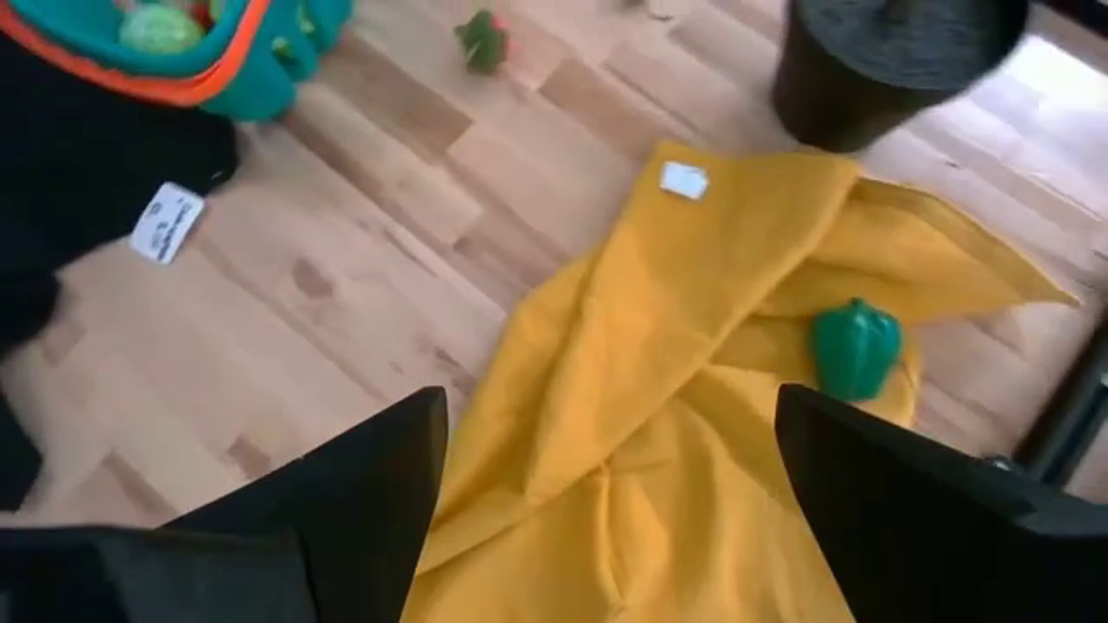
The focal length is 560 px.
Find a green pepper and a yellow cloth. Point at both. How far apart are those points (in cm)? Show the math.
Green pepper: at (852, 346), depth ≈ 31.0 cm
Yellow cloth: at (695, 431), depth ≈ 33.3 cm
Difference across the image ≈ 9.7 cm
Depth difference = 33.3 - 31.0 = 2.3 cm
Total distance = √(difference across the image² + depth difference²) = √(9.7² + 2.3²) = 10.0 cm
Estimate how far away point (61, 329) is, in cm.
36.4
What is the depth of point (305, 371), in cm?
35.5
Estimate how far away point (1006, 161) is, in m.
0.374
